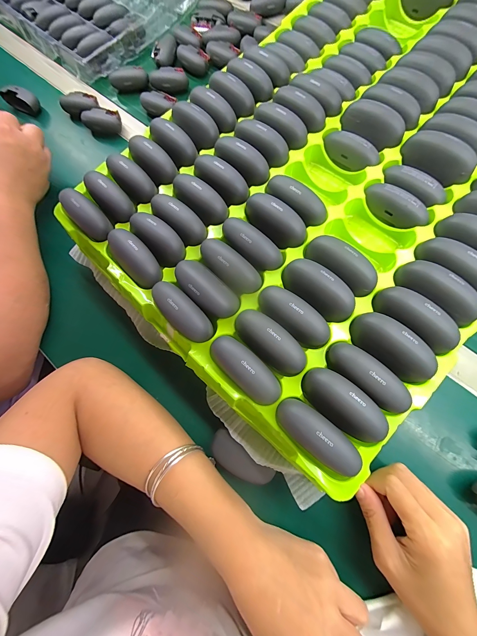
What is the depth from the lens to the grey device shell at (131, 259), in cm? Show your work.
Edge pixels: (111, 231), (156, 283)
True size parallel to the image plane ≈ 6.4 cm
Size in the image = √((156 - 111)² + (283 - 231)²) = 69 px
Focal length ≈ 250 px
Depth = focal length × true size / size in the image = 250 × 6.4 / 69 = 23.2 cm
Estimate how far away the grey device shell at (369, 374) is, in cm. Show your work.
Edge pixels: (330, 347), (409, 408)
True size parallel to the image plane ≈ 7.7 cm
Size in the image = √((409 - 330)² + (408 - 347)²) = 100 px
Depth = focal length × true size / size in the image = 250 × 7.7 / 100 = 19.2 cm
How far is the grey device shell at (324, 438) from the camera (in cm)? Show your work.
Edge pixels: (279, 404), (359, 471)
True size parallel to the image plane ≈ 7.6 cm
Size in the image = √((359 - 279)² + (471 - 404)²) = 104 px
Depth = focal length × true size / size in the image = 250 × 7.6 / 104 = 18.3 cm
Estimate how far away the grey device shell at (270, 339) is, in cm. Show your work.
Edge pixels: (239, 314), (302, 370)
True size parallel to the image plane ≈ 6.9 cm
Size in the image = √((302 - 239)² + (370 - 314)²) = 84 px
Depth = focal length × true size / size in the image = 250 × 6.9 / 84 = 20.5 cm
